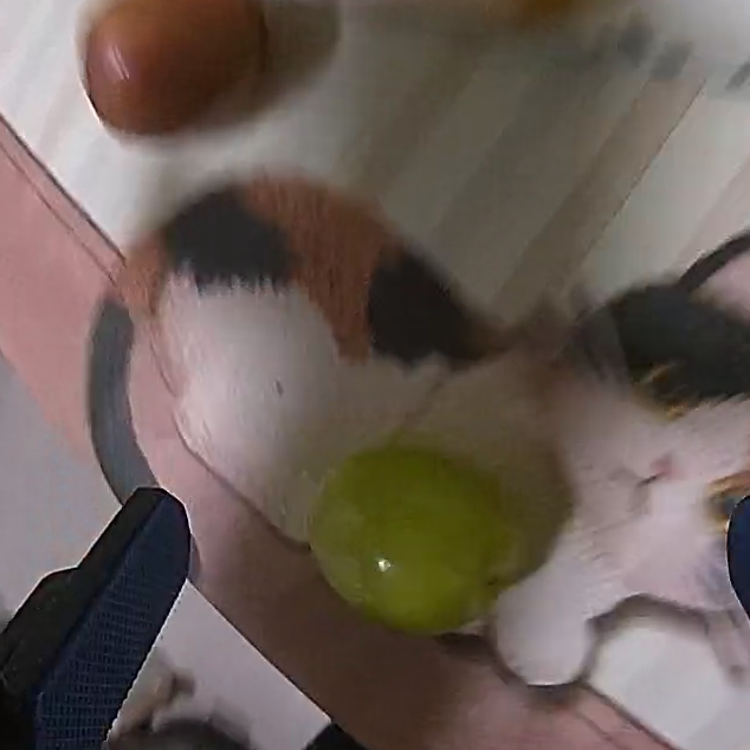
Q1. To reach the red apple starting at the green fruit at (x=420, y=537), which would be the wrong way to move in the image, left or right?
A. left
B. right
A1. B

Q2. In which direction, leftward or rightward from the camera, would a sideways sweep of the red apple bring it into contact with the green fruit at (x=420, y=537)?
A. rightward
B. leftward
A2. A

